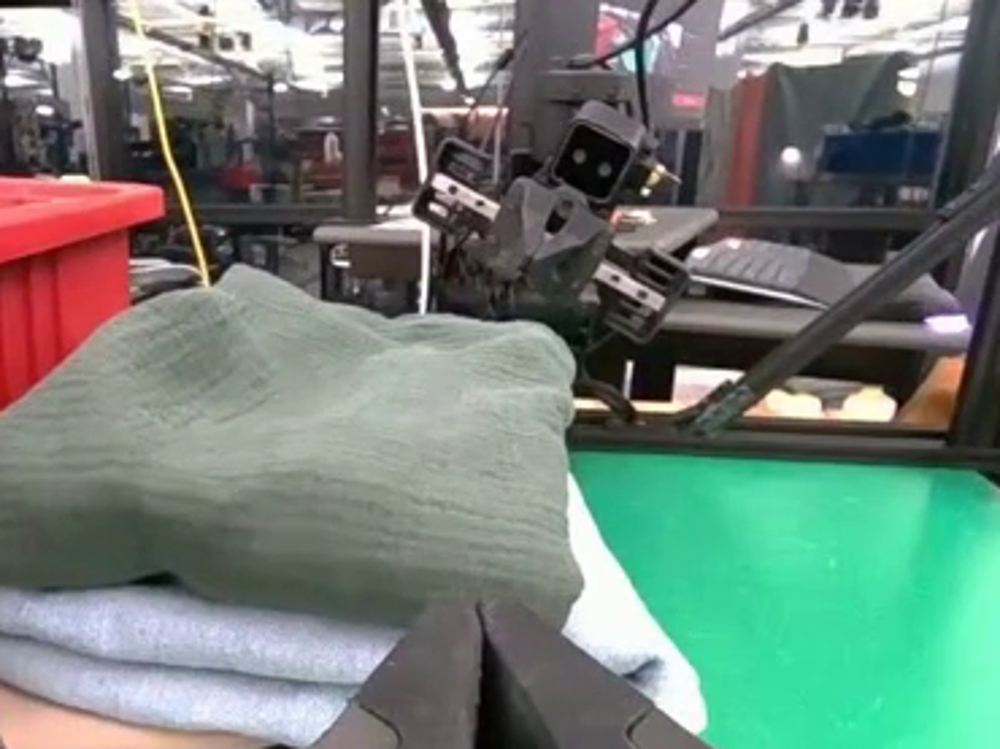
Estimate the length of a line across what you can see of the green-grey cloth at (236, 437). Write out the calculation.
True size: about 17.5 cm
Edges: (0, 413), (565, 471)
Size in the image = sqrt((565 - 0)^2 + (471 - 413)^2) = 568 px
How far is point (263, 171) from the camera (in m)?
3.518
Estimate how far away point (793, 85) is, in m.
3.446
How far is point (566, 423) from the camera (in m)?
0.315
